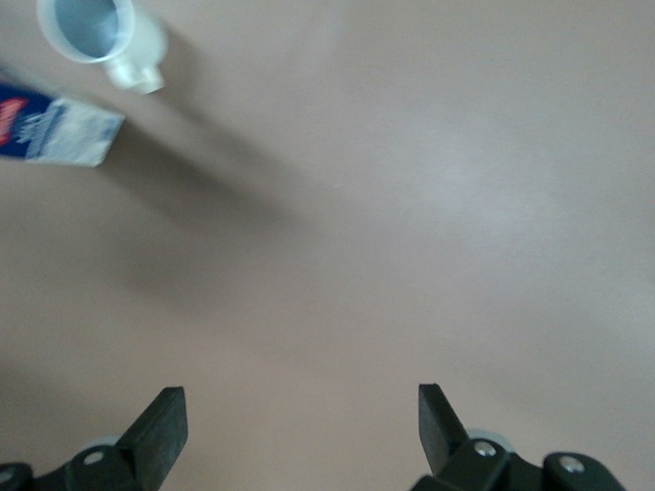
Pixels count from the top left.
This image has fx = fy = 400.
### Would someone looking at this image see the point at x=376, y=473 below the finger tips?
Yes.

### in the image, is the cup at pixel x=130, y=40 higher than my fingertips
Yes.

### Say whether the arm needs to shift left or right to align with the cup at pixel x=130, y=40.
I'd say left.

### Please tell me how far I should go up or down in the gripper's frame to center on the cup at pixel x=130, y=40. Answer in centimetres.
Go 24 centimetres up.

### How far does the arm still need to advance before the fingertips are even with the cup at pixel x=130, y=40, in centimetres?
About 27 centimetres, forward only.

